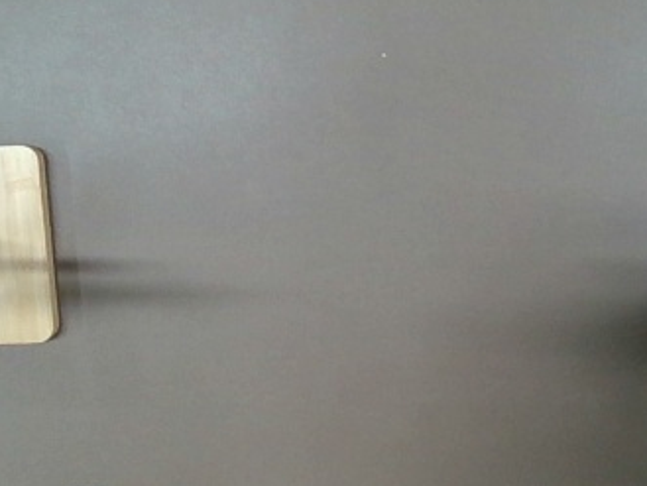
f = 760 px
(1) Along the viewing direction, how far away is the spot at pixel (174, 71)? Measure in meters.
Solution: 0.611 meters
(2) please estimate depth for the spot at pixel (87, 406)
Measure in meters.
Solution: 0.655 meters
(3) Where along the depth axis is the spot at pixel (73, 93), counting from the camera? Measure in meters.
Solution: 0.619 meters
(4) is the camera less than 0.3 meters away from the spot at pixel (531, 298)
Write 1 for yes and 0 for no.
Solution: 0
(5) Tell me if the spot at pixel (266, 410) is nearer to the camera than 0.4 meters. Write 1 for yes and 0 for no.
Solution: 0
